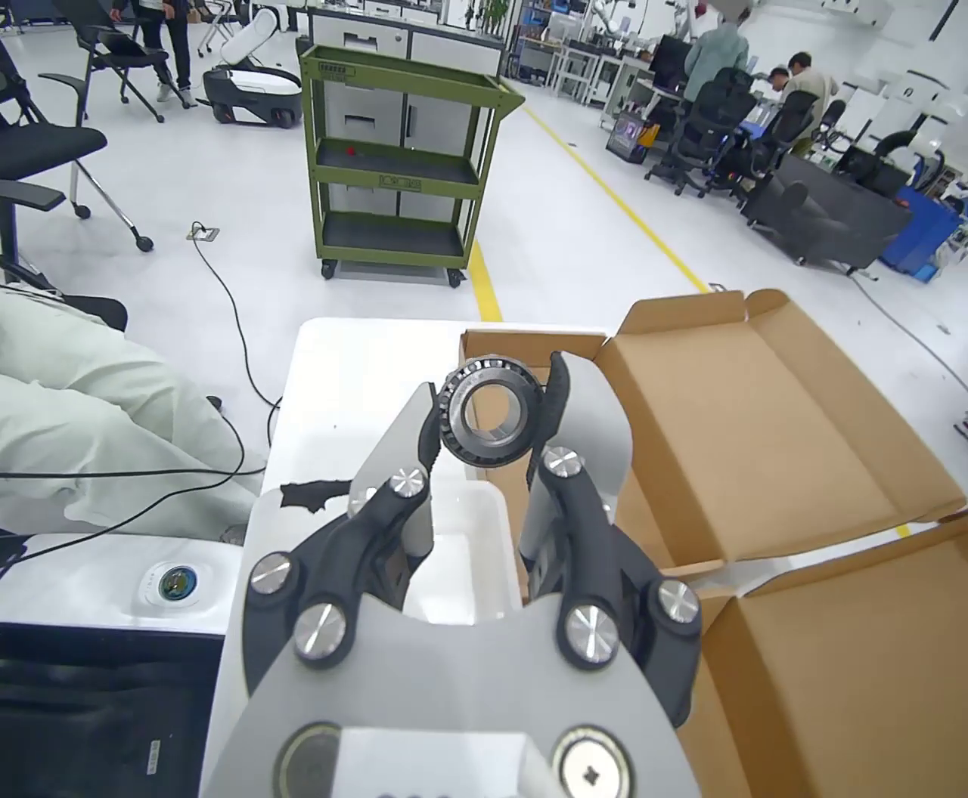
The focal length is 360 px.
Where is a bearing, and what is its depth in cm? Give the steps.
Location: (484, 447)
Edges: (479, 467), (498, 356)
Size in the image = √((498 − 479)² + (467 − 356)²) = 113 px
Physical size ≈ 3.8 cm
Depth = focal length × physical size ÷ size in the image = 360 × 3.8 ÷ 113 = 12.1 cm
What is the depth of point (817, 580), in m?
0.28
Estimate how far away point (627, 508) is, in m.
0.41
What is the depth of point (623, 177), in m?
3.28
